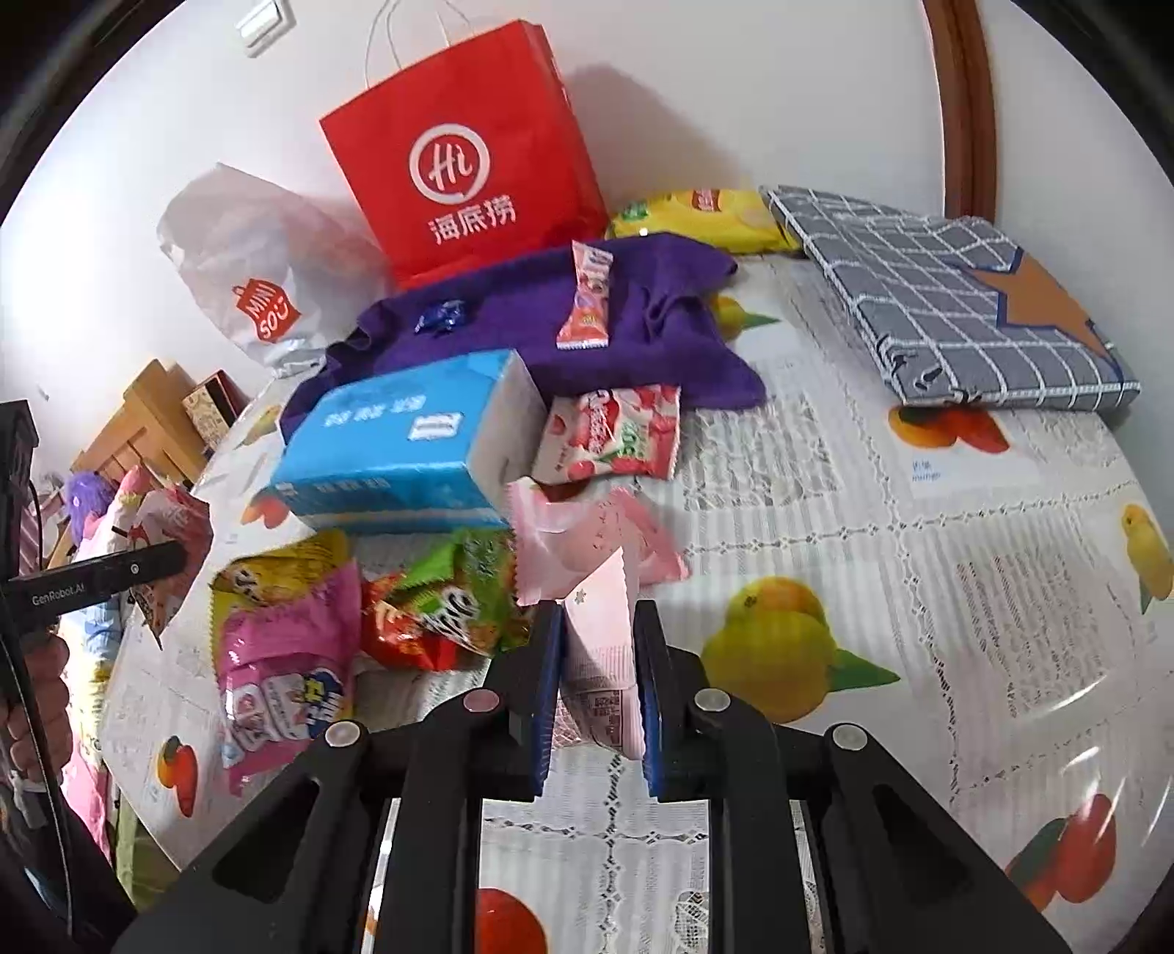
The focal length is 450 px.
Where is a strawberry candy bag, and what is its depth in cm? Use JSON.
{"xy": [608, 434], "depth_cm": 22.4}
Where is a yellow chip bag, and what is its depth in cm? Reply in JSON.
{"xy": [704, 217], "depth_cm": 36.3}
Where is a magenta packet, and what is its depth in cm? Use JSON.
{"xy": [287, 660], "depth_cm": 14.3}
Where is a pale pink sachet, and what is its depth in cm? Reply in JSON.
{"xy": [599, 660], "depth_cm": 10.1}
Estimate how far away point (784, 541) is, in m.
0.18
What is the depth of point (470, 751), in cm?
6.4
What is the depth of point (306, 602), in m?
0.17
